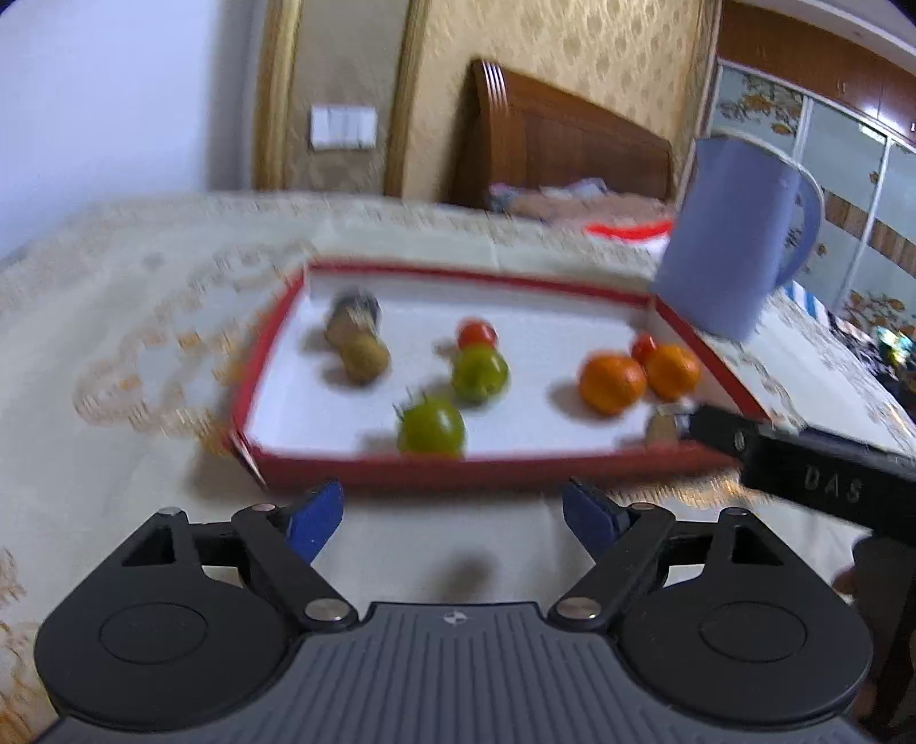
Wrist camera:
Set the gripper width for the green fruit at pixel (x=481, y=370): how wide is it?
around 1.3 in
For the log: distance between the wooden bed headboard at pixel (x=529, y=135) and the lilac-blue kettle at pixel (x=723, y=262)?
around 42.0 in
